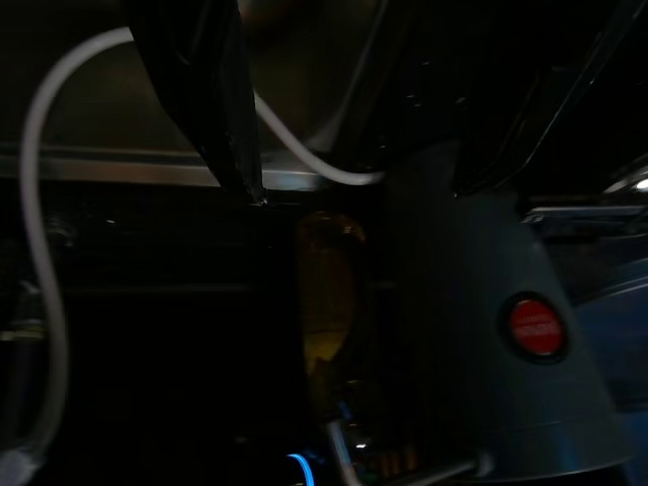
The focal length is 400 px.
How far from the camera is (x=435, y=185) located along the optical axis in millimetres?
294

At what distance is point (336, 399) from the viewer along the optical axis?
1.130 ft

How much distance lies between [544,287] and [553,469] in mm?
108

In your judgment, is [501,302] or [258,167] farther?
[501,302]

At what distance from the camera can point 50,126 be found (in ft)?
1.04

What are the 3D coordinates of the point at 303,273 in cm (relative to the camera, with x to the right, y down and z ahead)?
(-1.8, 2.4, 37.6)

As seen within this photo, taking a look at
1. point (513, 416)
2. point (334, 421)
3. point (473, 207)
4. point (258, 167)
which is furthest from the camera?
point (473, 207)

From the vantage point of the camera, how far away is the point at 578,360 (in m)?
0.24

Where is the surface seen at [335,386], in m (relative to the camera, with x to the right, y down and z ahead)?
(0.011, 0.121, 0.353)

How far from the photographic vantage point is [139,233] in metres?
0.38

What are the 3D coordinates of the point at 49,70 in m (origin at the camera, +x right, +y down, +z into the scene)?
(-0.219, -0.142, 0.320)

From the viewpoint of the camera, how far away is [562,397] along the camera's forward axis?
0.23 meters

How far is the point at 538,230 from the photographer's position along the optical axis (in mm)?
286

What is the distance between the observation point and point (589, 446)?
22.3cm

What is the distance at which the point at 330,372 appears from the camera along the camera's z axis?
0.36 metres

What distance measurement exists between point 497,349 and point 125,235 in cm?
33.4

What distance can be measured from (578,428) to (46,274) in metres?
0.37

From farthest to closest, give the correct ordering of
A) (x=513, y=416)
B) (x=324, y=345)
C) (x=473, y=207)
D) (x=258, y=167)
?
(x=324, y=345) → (x=473, y=207) → (x=513, y=416) → (x=258, y=167)

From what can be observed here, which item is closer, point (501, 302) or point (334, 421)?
point (334, 421)

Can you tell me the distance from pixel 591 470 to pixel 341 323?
213 mm

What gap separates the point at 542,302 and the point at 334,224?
0.655 feet

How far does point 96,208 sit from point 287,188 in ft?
0.55
